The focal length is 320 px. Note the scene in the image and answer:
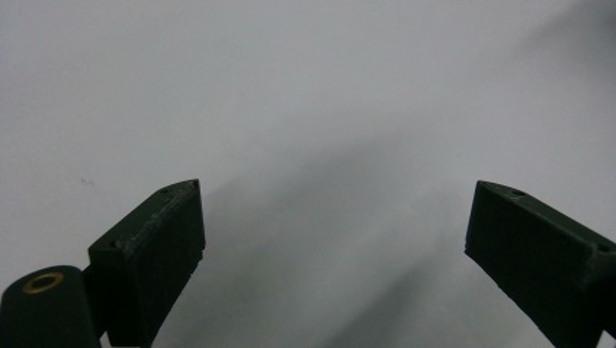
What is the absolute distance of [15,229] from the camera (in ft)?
0.397

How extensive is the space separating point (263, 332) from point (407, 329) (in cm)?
5.0

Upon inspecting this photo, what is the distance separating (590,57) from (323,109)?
0.477ft

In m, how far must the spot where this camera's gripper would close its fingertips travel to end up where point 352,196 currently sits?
0.018

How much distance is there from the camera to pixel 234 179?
0.132 meters

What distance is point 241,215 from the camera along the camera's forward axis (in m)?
0.125

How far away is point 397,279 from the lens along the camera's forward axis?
0.116 m

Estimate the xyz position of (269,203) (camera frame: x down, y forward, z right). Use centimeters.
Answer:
(1.2, 12.8, -1.6)

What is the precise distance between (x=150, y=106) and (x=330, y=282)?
0.369ft

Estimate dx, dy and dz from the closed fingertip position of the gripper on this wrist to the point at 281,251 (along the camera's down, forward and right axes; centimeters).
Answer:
(2.2, 0.6, -2.0)

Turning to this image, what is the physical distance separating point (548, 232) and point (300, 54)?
131 millimetres

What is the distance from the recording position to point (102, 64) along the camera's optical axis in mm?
156

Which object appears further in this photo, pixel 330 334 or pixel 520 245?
pixel 330 334

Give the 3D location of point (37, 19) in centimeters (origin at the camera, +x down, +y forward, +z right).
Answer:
(-8.4, 16.9, -14.6)

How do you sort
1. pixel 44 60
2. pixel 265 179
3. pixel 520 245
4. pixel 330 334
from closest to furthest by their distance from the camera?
1. pixel 520 245
2. pixel 330 334
3. pixel 265 179
4. pixel 44 60

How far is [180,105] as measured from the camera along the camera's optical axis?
147mm

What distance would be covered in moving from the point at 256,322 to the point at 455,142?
111mm

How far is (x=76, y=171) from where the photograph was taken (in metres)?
0.132

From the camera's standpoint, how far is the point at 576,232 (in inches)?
2.59

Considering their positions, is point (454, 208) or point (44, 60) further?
point (44, 60)

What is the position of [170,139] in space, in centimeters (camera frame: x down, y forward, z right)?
(-1.5, 13.9, -6.1)

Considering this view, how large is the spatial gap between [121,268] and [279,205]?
71mm

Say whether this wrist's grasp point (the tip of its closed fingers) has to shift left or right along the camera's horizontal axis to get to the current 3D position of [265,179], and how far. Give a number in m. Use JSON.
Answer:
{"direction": "left", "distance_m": 0.028}

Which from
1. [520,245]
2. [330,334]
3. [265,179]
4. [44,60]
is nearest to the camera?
[520,245]

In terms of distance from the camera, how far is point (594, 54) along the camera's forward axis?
0.542ft

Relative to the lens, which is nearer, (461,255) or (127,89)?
(461,255)

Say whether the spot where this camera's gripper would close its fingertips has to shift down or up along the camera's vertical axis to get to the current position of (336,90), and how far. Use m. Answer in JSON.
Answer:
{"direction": "up", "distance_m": 0.048}
